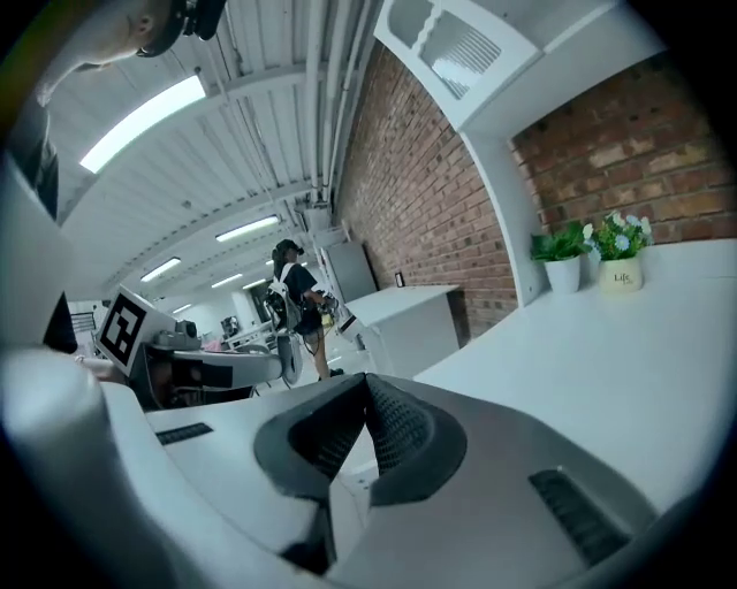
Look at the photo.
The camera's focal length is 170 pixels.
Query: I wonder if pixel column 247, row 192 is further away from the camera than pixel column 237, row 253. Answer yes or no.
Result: No.
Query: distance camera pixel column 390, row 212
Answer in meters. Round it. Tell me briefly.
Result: 1.4 metres or so.
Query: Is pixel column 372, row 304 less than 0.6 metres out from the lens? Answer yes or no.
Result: No.
